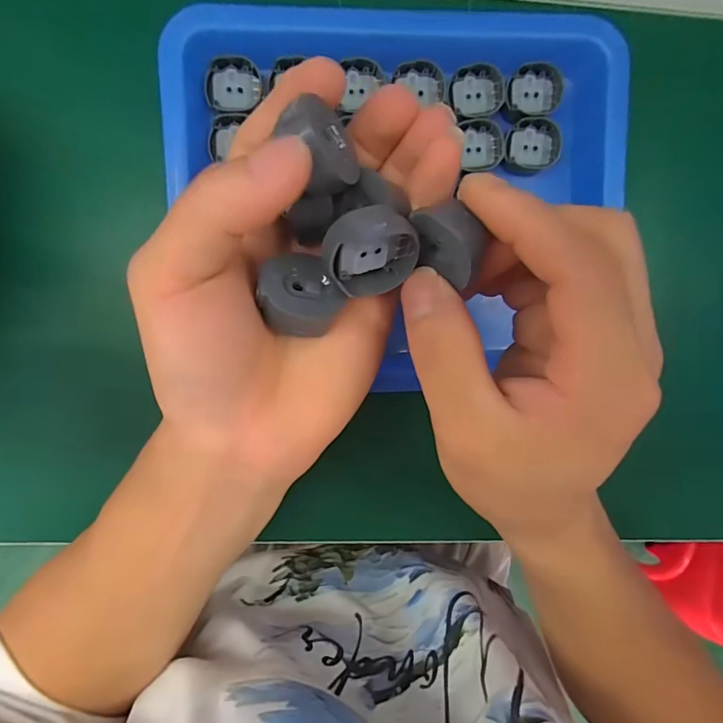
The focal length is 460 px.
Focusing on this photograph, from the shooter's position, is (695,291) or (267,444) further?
(695,291)

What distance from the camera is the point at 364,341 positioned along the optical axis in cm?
16.4

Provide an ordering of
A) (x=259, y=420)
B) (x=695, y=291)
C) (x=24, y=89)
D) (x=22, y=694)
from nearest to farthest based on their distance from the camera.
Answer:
(x=259, y=420) → (x=22, y=694) → (x=24, y=89) → (x=695, y=291)

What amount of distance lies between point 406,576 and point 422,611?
0.024m

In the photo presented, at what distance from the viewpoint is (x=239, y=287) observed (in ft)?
0.464

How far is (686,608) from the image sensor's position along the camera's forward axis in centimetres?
63.7

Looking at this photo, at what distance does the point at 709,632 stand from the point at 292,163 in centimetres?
80.4

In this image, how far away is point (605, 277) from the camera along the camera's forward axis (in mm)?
125

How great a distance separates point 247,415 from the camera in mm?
148

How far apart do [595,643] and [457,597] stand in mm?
69

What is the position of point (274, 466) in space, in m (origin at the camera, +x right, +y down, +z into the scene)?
(-0.031, 0.037, 0.162)

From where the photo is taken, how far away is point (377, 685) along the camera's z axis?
23.7 centimetres

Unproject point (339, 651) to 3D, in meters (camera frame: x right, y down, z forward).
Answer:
(-0.012, 0.159, 0.250)

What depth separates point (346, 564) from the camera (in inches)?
11.93

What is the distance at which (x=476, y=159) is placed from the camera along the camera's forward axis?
23.8 cm

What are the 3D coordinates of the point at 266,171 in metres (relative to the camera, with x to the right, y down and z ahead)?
(-0.025, -0.050, 0.121)

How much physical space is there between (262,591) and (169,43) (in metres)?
0.298

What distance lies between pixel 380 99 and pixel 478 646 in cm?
24.6

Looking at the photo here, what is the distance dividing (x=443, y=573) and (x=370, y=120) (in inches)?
9.65

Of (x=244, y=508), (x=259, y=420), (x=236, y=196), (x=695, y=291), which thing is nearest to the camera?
(x=236, y=196)

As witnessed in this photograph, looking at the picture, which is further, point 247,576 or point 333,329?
point 247,576

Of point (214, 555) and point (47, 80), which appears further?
point (47, 80)

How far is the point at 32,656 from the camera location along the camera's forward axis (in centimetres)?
20.9
